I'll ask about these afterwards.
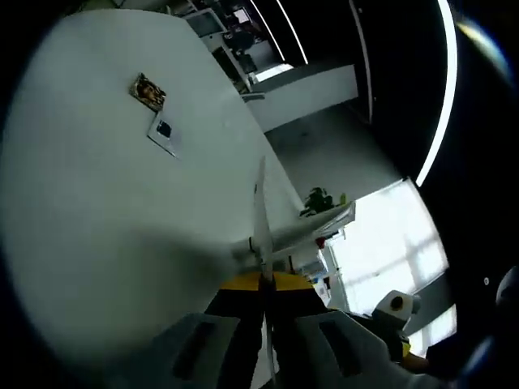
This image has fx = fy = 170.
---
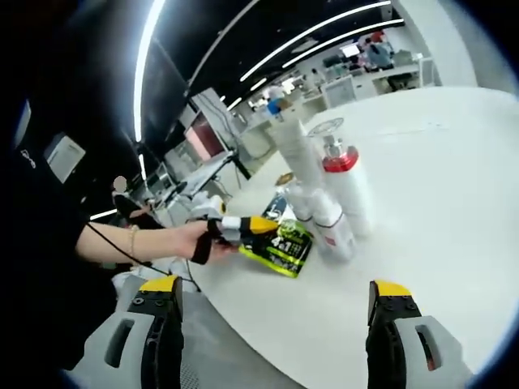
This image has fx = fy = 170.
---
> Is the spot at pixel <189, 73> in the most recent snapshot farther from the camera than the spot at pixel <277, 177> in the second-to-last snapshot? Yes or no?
Yes.
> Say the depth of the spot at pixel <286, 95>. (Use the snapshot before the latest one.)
2.54 metres.
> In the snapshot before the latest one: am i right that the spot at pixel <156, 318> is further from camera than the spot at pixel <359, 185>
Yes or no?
No.
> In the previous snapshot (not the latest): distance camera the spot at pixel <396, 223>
2.01 metres.
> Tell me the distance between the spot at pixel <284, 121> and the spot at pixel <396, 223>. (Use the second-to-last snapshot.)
2.62 metres.
